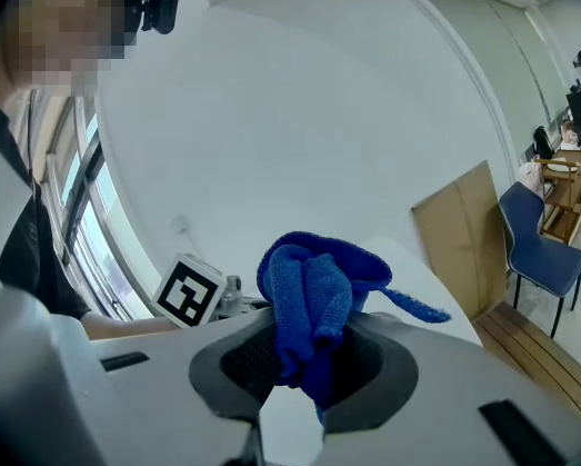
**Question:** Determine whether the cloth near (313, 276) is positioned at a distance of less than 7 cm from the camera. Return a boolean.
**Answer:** False

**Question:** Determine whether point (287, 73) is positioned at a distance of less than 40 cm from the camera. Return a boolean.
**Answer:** False

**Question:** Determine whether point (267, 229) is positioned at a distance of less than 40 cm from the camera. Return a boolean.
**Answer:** False

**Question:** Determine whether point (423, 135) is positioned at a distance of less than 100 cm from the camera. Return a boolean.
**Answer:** True

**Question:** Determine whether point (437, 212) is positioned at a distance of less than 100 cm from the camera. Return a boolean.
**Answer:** True

